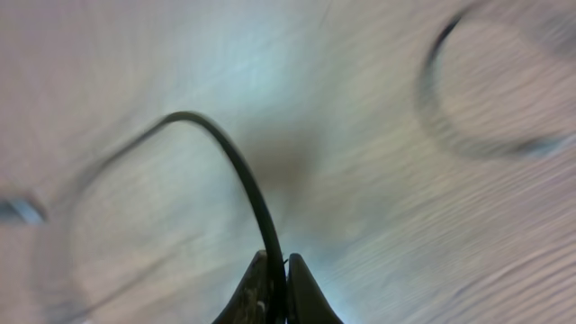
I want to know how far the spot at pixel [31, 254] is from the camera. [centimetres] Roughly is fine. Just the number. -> 25
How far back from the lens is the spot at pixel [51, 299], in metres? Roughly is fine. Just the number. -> 0.26
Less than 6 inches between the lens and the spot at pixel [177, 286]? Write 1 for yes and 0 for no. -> 0
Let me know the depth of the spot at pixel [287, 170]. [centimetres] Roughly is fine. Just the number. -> 26
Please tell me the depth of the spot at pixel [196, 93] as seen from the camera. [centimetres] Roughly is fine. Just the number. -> 25
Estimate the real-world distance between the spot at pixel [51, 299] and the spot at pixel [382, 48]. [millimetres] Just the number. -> 367
